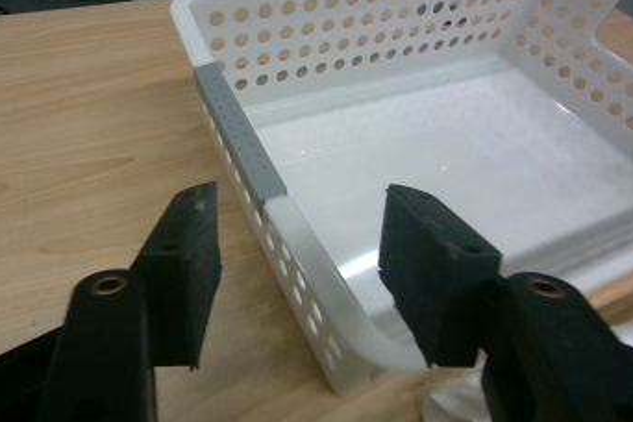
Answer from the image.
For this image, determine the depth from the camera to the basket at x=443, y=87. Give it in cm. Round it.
31 cm
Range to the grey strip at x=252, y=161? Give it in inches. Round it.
6 in
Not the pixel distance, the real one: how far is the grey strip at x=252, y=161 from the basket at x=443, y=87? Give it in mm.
234 mm
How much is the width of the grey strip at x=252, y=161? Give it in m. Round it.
0.01 m
